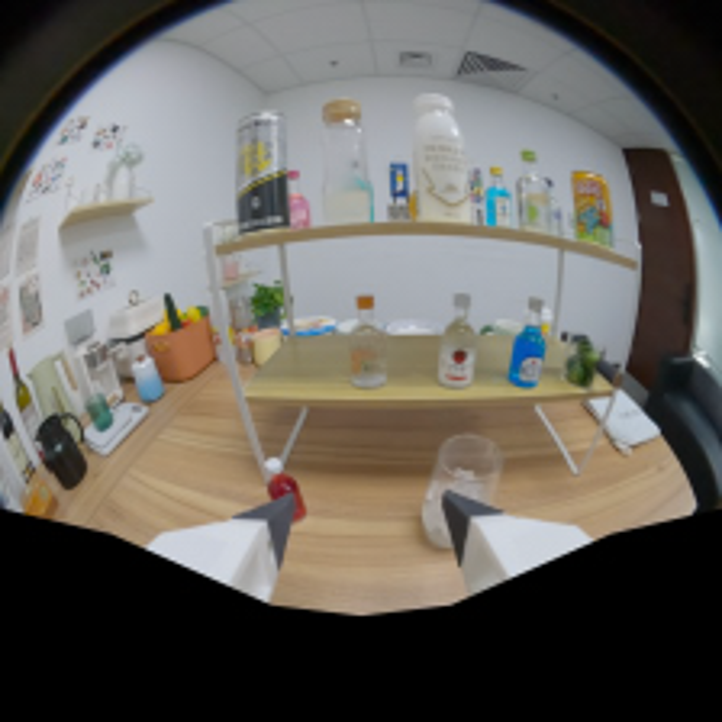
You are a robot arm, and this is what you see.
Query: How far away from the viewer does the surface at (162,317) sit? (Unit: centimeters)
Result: 73.9 centimetres
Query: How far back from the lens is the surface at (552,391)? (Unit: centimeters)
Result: 26.8 centimetres
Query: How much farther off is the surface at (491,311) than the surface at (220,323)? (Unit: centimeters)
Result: 174.6 centimetres
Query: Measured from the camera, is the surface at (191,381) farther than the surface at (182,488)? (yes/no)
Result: yes
